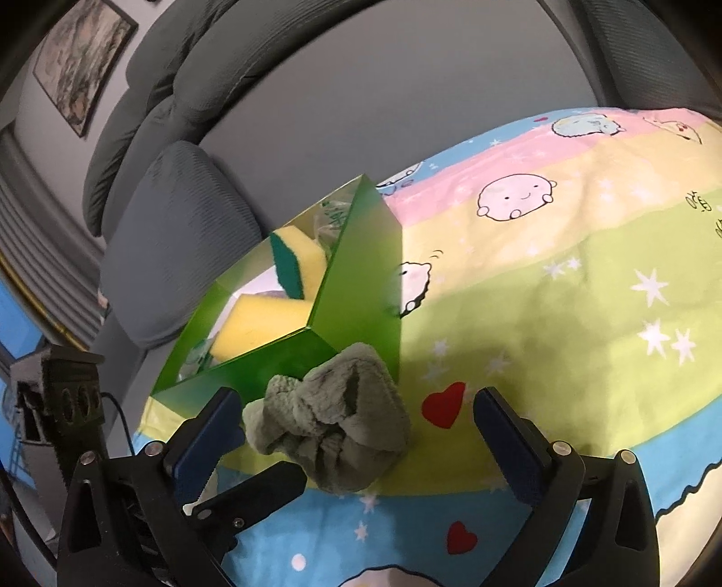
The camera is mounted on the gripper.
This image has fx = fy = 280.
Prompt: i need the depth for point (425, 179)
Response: 33 centimetres

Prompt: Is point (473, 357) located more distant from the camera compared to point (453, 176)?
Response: no

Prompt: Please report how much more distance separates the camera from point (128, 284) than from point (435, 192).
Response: 21 centimetres

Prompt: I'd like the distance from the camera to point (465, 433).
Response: 11 centimetres

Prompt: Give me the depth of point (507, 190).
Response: 21 centimetres

